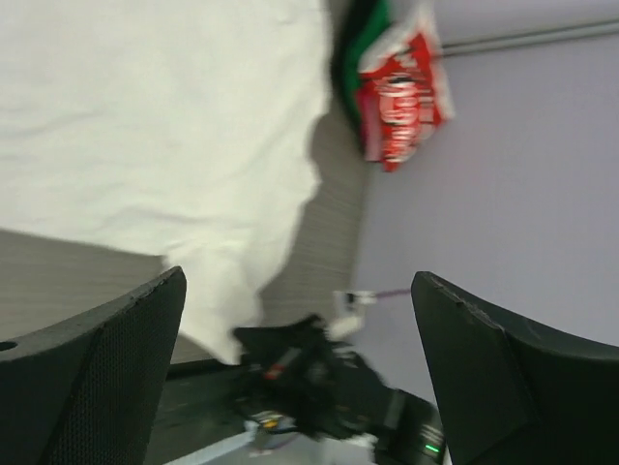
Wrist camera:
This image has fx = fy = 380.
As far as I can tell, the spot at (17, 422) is 2.4 in from the camera.
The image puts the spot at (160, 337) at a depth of 4.8 in.
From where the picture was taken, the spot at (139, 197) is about 15.2 in away.
